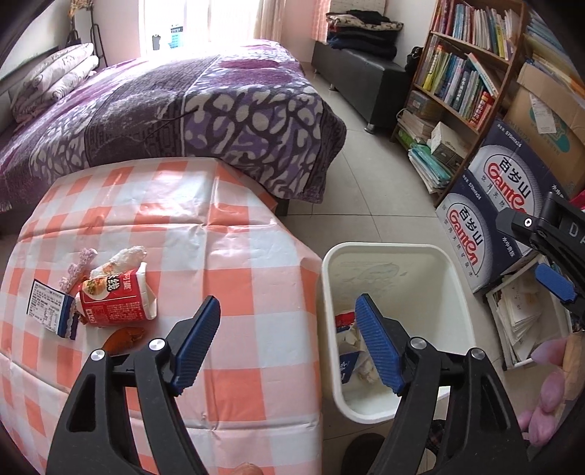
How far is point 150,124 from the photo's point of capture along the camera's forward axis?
1.106ft

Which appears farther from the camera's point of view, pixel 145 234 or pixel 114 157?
pixel 114 157

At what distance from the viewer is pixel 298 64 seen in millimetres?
588

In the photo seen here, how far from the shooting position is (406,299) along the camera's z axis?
1.263ft

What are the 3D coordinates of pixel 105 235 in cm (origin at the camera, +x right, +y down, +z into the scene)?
(-25.9, -0.9, 24.3)

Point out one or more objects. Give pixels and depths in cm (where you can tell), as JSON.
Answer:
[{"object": "orange-and-white checked cloth", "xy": [227, 255], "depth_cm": 26.0}, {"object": "orange scrap", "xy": [124, 338], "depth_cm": 16.9}, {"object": "crumpled red snack bag", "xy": [117, 296], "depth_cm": 17.0}, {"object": "small flattened blue-and-white carton", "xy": [55, 307]}]

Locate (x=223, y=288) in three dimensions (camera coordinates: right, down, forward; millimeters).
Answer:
(-71, 50, 235)

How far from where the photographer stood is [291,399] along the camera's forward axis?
17.8cm

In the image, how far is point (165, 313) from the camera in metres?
0.210

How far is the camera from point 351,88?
3.505ft

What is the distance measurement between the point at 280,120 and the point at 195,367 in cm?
40.5

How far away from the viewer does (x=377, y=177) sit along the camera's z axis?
81.9cm

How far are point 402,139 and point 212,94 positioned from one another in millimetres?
949

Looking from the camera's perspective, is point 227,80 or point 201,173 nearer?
point 201,173

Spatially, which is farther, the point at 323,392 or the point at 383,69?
the point at 383,69

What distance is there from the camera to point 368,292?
40.1 cm

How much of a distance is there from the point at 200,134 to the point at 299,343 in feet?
1.273

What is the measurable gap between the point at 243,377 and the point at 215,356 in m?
0.035
